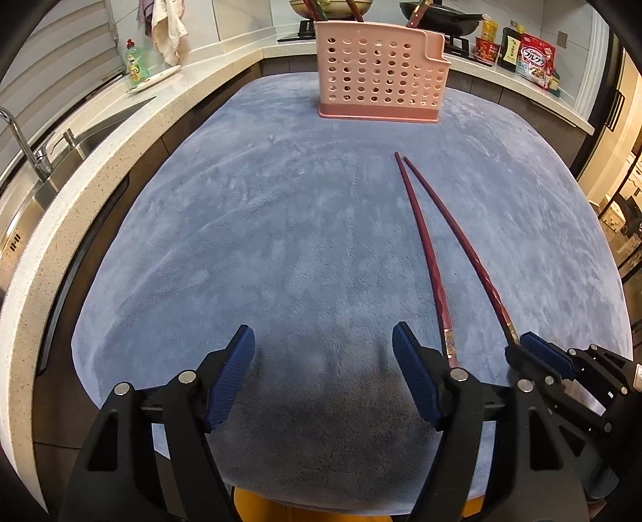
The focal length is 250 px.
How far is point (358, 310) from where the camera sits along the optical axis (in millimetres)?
160

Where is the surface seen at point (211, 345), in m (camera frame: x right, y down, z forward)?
(-0.075, 0.057, 0.148)

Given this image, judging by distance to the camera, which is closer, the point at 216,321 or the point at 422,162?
the point at 216,321

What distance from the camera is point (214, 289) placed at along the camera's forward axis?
0.170 meters

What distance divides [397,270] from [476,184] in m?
0.158

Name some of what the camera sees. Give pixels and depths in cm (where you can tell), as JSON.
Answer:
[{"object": "green soap bottle", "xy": [136, 64]}, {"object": "holder", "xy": [381, 76], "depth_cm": 24.6}, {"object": "blue-grey mat", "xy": [240, 240], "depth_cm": 19.3}]

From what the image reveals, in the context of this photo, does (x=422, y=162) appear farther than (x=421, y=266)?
Yes

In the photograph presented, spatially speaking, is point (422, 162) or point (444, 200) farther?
point (422, 162)

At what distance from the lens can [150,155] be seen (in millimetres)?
293

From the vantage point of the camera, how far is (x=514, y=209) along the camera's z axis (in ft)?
0.683

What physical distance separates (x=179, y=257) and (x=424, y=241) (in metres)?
0.205

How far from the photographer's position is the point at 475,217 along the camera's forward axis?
0.202m

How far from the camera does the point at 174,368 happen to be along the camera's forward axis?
13.8cm

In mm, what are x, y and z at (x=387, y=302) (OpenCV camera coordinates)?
(45, 29, 162)

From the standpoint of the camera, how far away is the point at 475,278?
0.168 m

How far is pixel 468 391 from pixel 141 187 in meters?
0.415

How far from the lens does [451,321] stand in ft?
0.498

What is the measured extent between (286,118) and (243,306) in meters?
0.275
